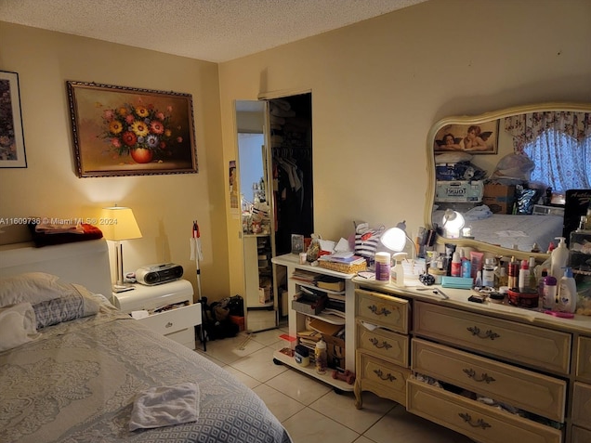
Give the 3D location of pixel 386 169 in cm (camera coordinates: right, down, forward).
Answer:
(61, -35, 270)

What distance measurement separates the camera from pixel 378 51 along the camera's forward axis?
2.64 metres

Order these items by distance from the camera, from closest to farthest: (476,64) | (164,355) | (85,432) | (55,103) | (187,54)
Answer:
(85,432)
(164,355)
(476,64)
(55,103)
(187,54)

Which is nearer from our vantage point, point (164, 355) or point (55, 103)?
point (164, 355)

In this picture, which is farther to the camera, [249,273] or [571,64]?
[249,273]

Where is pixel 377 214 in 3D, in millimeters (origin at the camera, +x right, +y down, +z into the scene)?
(569, -51, 2783)

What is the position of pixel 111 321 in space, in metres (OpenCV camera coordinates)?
(-1.04, 0.57, 2.28)

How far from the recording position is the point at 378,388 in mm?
2366

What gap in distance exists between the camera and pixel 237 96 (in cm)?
361

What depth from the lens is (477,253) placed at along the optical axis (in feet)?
7.33

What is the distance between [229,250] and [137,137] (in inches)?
52.5

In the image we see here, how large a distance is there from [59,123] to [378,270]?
2.40m

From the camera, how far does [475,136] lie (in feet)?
7.36

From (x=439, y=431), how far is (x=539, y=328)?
2.95ft

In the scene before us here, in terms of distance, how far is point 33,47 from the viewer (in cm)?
268

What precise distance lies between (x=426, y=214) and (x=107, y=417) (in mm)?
1959

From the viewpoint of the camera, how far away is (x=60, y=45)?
2.79 metres

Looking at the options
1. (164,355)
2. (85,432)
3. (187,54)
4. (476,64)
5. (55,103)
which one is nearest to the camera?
(85,432)

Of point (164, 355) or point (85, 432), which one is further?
point (164, 355)

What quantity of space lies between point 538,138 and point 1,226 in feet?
10.6

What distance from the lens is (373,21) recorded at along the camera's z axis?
263 centimetres

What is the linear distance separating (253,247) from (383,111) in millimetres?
1657

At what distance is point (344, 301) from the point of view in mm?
2693
